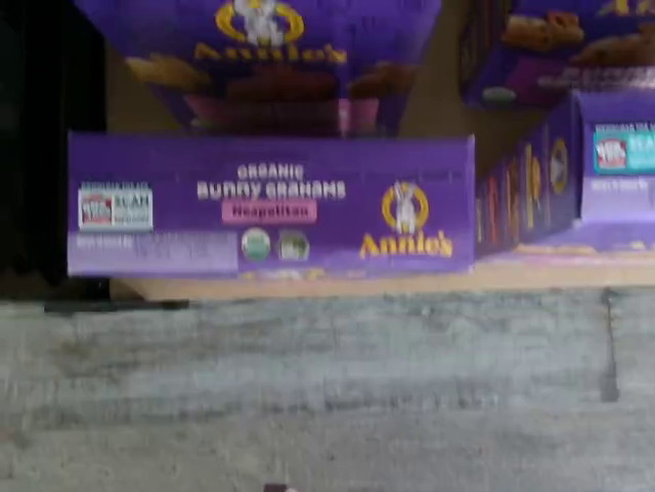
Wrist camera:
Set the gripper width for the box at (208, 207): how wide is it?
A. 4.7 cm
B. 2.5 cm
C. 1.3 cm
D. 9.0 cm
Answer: A.
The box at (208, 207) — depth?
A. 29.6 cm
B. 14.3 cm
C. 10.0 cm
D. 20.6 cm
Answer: D.
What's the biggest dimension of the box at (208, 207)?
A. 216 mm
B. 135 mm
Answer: B.
